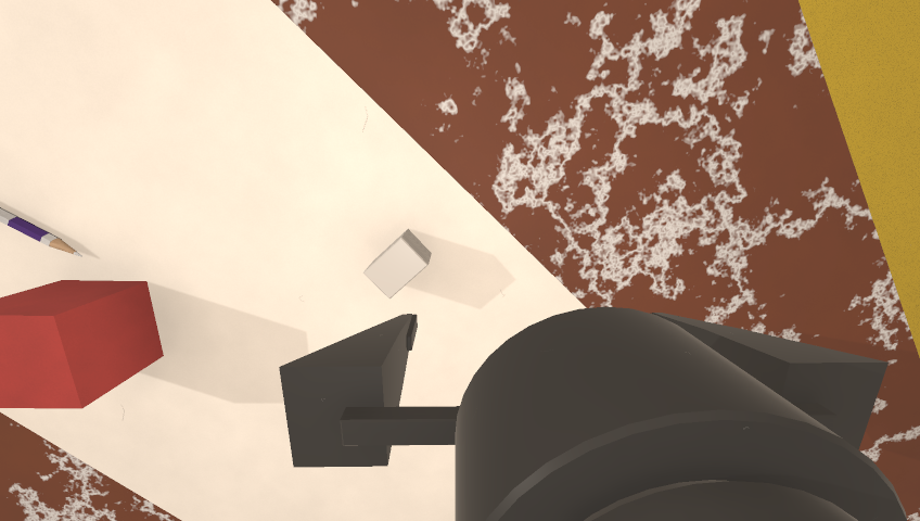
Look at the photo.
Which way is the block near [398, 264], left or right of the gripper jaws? Hmm, left.
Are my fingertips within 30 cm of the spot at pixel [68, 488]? nope
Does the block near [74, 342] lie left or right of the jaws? Left for the block near [74, 342].
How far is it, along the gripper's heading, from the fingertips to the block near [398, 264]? The block near [398, 264]: 3.2 cm.
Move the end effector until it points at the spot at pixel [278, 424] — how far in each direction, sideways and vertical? Approximately 16.0 cm to the left and 10.6 cm down.
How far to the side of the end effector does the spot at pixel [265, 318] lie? Best guess: 15.8 cm to the left.
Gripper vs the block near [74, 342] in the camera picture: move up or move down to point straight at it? Shift down, then it points at the block near [74, 342].
